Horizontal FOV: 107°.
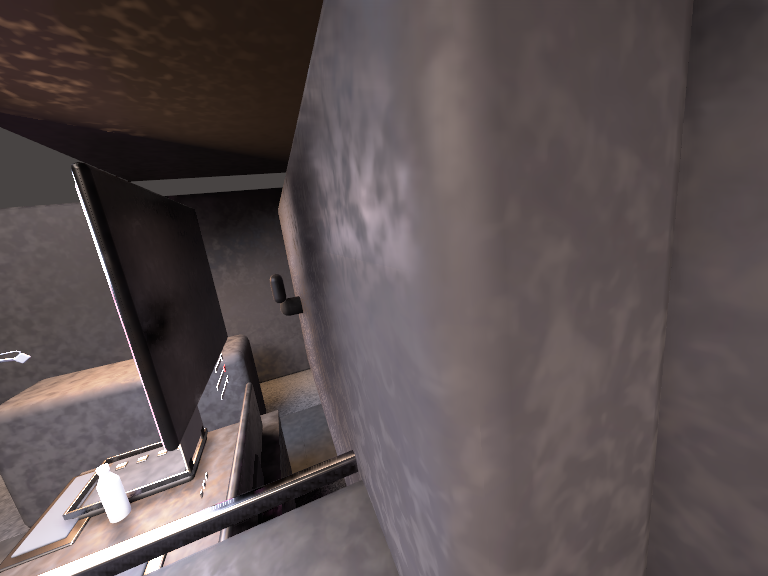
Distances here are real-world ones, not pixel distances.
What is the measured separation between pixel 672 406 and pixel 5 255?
11.348 ft

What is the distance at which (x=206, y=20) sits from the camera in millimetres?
727

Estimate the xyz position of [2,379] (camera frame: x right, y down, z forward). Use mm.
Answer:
(-2807, 673, 2104)

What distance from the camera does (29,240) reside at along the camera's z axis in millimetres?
2046

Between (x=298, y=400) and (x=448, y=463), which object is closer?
(x=448, y=463)

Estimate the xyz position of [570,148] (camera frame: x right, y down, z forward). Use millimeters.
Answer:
(105, -79, 161)

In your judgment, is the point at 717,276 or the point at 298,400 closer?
the point at 717,276

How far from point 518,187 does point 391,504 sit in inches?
15.59

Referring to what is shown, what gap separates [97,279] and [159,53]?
2.19 metres

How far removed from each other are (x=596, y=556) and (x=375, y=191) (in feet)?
1.14

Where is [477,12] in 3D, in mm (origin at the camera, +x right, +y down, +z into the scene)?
(43, -126, 131)

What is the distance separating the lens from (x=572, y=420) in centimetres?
19.9

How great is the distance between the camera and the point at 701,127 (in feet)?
0.89

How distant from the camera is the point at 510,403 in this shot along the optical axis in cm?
17.5

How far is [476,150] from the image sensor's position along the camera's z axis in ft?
0.47

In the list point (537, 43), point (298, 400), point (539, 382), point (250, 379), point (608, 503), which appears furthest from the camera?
point (298, 400)

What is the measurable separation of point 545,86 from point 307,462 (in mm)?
2034

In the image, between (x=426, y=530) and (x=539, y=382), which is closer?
(x=539, y=382)

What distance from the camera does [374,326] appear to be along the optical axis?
277 millimetres

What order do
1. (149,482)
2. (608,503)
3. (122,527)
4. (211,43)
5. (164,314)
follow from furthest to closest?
1. (149,482)
2. (122,527)
3. (211,43)
4. (164,314)
5. (608,503)

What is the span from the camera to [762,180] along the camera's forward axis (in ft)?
0.80

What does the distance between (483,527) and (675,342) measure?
306mm

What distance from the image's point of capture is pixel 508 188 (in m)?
0.15
